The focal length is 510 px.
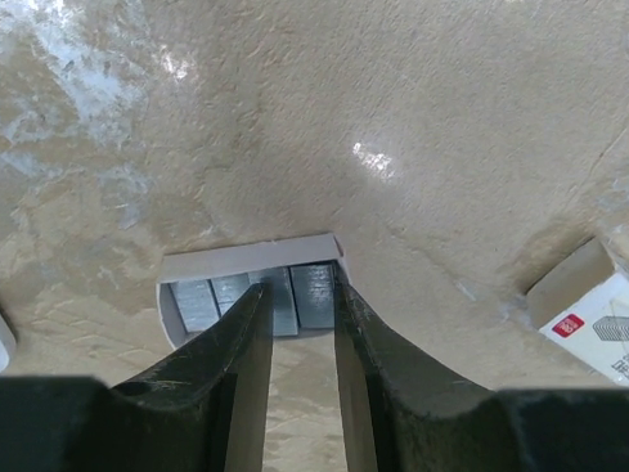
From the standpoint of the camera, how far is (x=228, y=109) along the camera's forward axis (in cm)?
13.3

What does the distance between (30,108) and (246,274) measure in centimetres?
7.4

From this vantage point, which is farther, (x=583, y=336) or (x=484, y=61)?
(x=583, y=336)

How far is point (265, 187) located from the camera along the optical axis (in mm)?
147

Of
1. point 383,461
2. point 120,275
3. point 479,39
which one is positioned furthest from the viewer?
point 120,275

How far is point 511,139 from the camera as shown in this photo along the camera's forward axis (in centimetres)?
14.4

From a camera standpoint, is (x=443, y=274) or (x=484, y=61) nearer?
(x=484, y=61)

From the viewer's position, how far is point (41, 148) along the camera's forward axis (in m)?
0.135

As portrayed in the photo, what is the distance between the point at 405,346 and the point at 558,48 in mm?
90

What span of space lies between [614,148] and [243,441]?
0.432 ft

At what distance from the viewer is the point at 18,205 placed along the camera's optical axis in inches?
5.66

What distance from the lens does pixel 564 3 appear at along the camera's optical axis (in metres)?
0.124

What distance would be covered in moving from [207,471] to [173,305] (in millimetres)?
108

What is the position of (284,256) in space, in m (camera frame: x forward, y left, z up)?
(0.152, 0.009, -0.006)

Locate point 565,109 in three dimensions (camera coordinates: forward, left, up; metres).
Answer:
(0.140, -0.069, 0.035)

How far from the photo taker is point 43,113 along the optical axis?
0.426 ft

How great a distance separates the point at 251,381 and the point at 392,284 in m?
0.081

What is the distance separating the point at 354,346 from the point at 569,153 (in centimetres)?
9.4

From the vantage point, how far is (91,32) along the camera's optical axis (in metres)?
0.120

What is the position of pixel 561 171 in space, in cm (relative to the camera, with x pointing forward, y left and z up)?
(15.1, -7.3, 1.9)

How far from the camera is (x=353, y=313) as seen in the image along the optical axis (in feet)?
0.382

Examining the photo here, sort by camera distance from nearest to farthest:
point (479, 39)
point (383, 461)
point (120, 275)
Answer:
point (383, 461)
point (479, 39)
point (120, 275)
